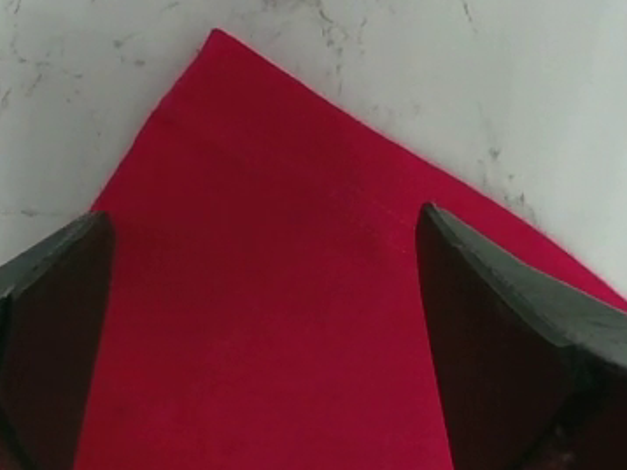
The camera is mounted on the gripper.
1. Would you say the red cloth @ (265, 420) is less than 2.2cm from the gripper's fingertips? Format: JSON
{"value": false}
